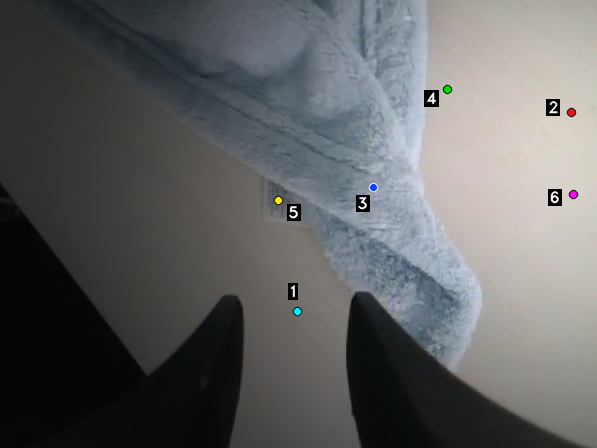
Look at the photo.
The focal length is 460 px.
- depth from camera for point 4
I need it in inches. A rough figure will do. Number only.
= 7
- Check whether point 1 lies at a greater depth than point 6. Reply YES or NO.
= YES
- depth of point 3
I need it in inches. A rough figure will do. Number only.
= 7
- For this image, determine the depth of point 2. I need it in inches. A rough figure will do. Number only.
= 7
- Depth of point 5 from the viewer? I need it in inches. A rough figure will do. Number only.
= 8
